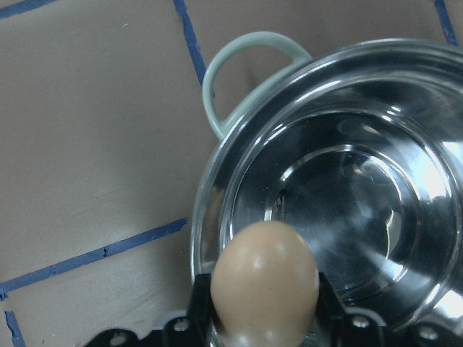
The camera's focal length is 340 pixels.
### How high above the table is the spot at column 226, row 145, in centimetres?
It's 13.7 cm up.

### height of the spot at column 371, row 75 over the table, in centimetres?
Its height is 12.1 cm.

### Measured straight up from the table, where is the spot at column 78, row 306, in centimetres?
Its height is 0.0 cm.

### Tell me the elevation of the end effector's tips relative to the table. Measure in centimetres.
The tips are 15.7 cm up.

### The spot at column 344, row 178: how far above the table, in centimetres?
Its height is 4.2 cm.

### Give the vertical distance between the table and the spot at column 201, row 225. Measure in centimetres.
Its height is 13.1 cm.

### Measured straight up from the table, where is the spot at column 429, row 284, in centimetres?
It's 5.1 cm up.

